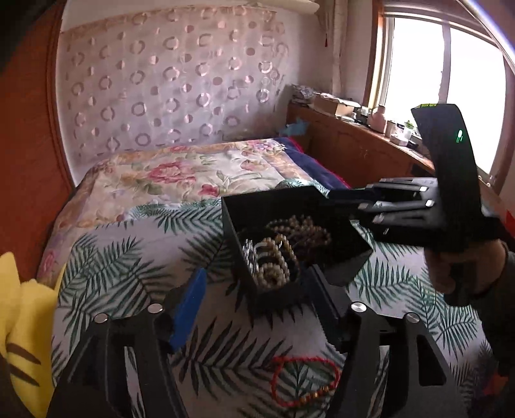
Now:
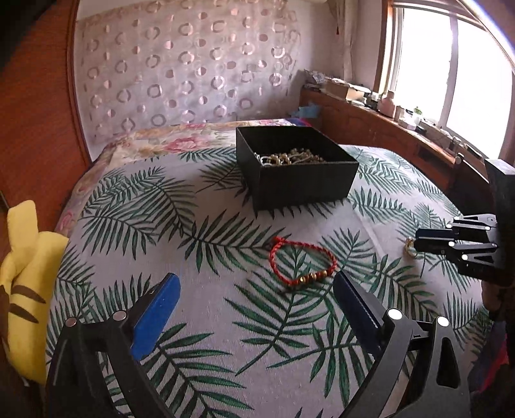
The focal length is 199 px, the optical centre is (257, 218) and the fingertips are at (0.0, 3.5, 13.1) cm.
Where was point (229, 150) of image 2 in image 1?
[215, 213]
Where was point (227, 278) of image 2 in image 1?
[227, 403]
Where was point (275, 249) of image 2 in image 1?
[276, 373]
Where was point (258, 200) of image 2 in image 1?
[254, 309]
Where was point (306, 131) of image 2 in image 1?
[306, 192]
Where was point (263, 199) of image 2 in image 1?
[260, 310]
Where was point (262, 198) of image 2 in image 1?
[257, 308]
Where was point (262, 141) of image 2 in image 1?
[253, 212]
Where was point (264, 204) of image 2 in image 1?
[260, 311]
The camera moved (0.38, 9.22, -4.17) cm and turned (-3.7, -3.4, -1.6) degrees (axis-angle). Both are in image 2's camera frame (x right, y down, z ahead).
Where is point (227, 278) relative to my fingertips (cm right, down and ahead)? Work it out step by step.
Same point in image 1: (227, 403)
Lens distortion: too large to triangulate
Estimated depth ≈ 15.9 cm
Right of the camera ≈ -2.5 cm
Down from the camera ≈ 5.0 cm
From the fingertips = (right, down, depth) - fingertips = (-2.5, 5.0, 15.9) - (0.0, 3.5, 13.1) = (-2.5, 1.5, 2.8) cm
Is that point where the fingertips would close? no
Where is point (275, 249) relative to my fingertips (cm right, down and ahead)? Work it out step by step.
Same point in image 1: (276, 373)
Lens distortion: too large to triangulate
Estimated depth ≈ 17.0 cm
Right of the camera = (x - centre x) × depth / focal length = (275 - 257) × 17.0 / 199 = 1.5 cm
Down from the camera = (y - centre y) × depth / focal length = (249 - 218) × 17.0 / 199 = 2.6 cm
From the fingertips = (right, down, depth) - fingertips = (1.5, 2.6, 17.0) - (0.0, 3.5, 13.1) = (1.5, -0.9, 3.9) cm
Is that point where the fingertips would close? no
